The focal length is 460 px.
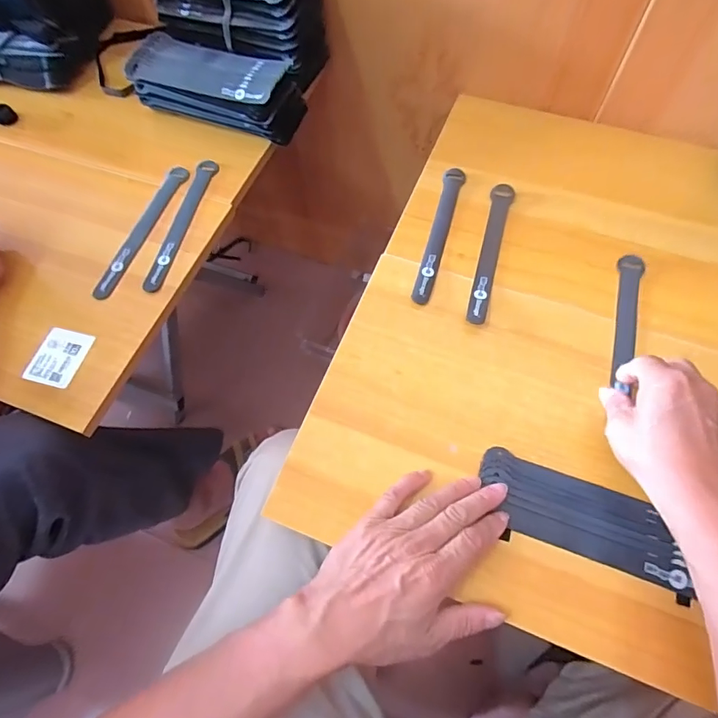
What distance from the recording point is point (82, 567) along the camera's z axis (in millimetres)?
1117

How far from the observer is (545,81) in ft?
1.900

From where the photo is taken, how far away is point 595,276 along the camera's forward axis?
19.11 inches

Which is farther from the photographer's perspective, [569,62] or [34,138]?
[34,138]

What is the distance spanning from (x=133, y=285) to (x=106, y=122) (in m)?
0.314

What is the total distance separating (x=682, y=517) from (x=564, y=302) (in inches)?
9.30

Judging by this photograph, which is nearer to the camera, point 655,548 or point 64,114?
point 655,548

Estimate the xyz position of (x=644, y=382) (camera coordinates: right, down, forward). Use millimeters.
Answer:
(223, 19, 355)

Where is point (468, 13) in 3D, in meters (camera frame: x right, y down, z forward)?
(0.135, -0.423, 0.559)

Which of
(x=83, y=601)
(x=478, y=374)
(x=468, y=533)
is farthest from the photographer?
(x=83, y=601)

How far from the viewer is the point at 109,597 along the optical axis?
45.37 inches

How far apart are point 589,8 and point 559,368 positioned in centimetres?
41.2

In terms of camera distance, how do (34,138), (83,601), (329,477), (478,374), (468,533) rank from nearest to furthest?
(468,533) < (329,477) < (478,374) < (34,138) < (83,601)

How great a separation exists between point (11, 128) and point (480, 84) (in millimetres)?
639

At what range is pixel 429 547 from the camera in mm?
337

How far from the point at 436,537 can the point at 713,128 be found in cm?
58.2

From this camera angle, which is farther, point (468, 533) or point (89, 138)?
point (89, 138)

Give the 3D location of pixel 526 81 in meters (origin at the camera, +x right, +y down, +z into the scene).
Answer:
(0.217, -0.358, 0.589)

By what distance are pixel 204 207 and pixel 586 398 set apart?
466mm

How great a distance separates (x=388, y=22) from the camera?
1.939 feet

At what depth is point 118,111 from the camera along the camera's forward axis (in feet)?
2.111

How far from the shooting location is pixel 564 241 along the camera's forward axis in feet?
1.660

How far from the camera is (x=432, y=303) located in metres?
0.474
